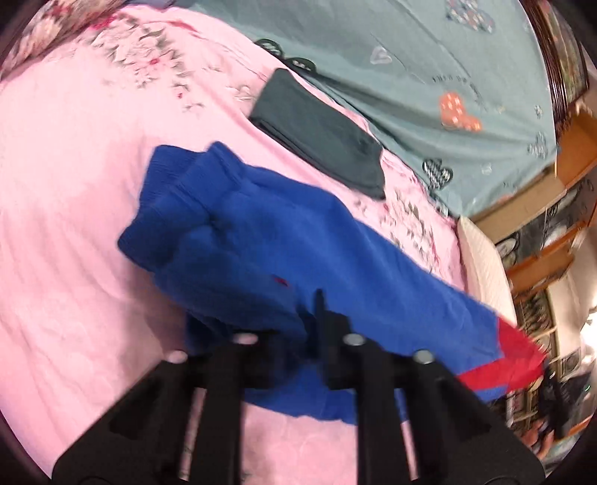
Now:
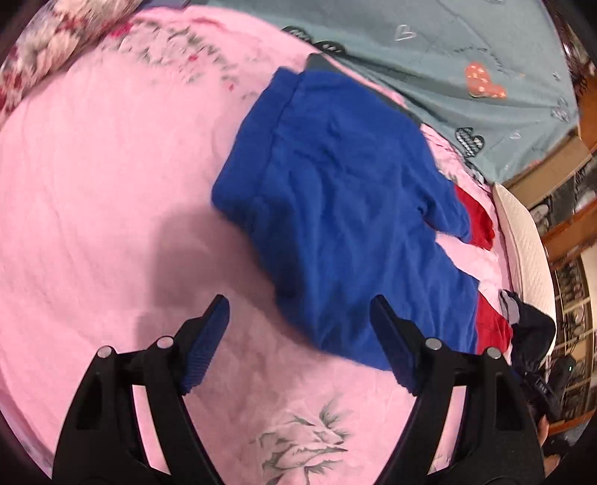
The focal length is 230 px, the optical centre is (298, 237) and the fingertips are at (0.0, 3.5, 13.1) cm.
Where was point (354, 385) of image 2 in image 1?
[256, 428]
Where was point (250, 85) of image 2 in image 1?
[199, 96]
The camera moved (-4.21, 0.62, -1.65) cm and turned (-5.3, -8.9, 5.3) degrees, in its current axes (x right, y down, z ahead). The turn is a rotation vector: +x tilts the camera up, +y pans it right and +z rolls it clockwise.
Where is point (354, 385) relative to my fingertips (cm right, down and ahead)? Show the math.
Same point in image 1: (256, 428)
Lens distortion: too large to triangulate
Depth by eye ≈ 15.1 cm
Right of the camera ≈ 4.5 cm
Down from the camera ≈ 11.8 cm
Offset = (right, down, depth) − fingertips = (4.5, 11.8, 15.1) − (0.0, 3.5, 13.1) = (4.5, 8.3, 2.0) cm
Between the fingers? no
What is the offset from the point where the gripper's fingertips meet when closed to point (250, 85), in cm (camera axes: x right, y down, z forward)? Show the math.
Same point in image 1: (199, 96)
Lens distortion: too large to triangulate
Depth by eye ≈ 24.2 cm
Right of the camera ≈ -6.1 cm
Down from the camera ≈ -19.2 cm
Offset = (right, down, depth) − fingertips = (-6.1, -19.2, 24.2) − (0.0, 3.5, 13.1) = (-6.1, -22.7, 11.1) cm
Between the fingers? no
